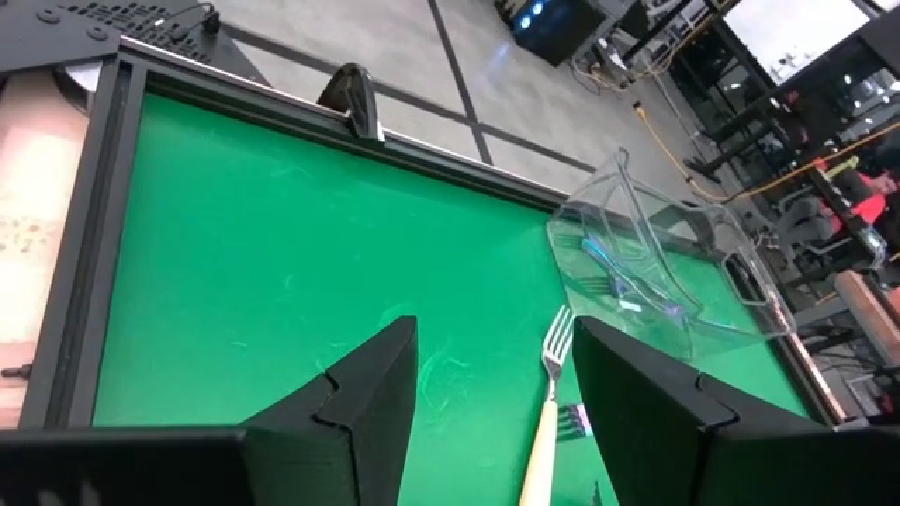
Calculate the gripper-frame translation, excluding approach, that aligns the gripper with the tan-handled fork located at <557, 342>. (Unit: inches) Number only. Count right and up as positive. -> [3.0, -5.7]
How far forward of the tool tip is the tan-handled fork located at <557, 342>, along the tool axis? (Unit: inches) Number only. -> 9.5
